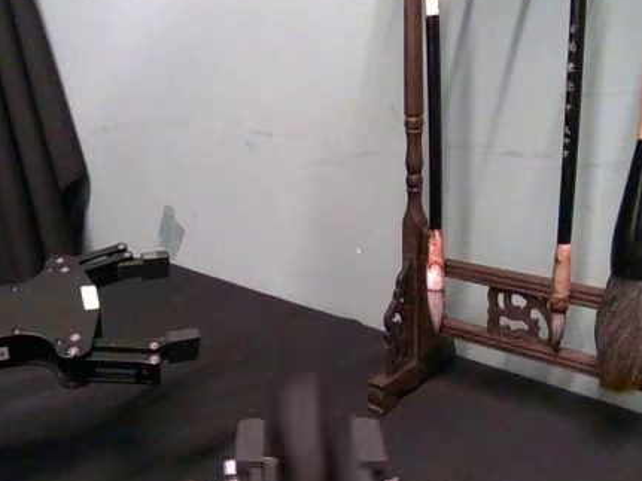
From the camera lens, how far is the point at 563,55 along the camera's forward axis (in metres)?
0.391

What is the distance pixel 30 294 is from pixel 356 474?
0.254 m

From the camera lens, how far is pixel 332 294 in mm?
602

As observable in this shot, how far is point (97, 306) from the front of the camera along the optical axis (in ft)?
1.061

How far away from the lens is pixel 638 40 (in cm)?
36.1

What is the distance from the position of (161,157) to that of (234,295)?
0.740ft

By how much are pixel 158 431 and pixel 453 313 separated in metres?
0.255

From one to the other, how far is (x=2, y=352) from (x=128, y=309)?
357mm

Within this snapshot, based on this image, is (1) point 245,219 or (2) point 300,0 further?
(1) point 245,219

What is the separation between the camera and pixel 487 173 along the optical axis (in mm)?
449

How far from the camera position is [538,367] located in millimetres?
459

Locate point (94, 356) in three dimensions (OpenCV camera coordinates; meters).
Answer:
(-0.121, 0.062, 0.303)

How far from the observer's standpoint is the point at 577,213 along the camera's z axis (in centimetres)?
40.8

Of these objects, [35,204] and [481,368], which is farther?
[35,204]

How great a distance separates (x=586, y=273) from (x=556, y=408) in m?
0.098

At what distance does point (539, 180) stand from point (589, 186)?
34 mm

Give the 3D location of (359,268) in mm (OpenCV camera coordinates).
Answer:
(36, 28, 568)

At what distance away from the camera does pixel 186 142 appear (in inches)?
28.14

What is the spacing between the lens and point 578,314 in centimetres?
40.0

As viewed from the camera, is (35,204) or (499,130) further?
(35,204)

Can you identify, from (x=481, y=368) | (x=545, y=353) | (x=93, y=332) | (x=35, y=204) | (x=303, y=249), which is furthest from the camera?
(x=35, y=204)

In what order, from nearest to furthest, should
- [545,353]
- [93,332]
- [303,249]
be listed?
[93,332] < [545,353] < [303,249]

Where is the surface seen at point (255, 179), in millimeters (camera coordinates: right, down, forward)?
(-73, -67, 643)
